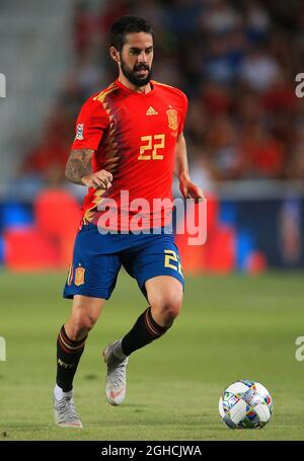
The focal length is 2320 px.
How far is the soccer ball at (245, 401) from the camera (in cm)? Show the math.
Edges: (218, 404), (272, 404)
Physical size ≈ 31.1 cm
Size in the image = 272 - 218 = 54 px
Depth = focal length × physical size / size in the image = 2320 × 31.1 / 54 = 1336.1 cm
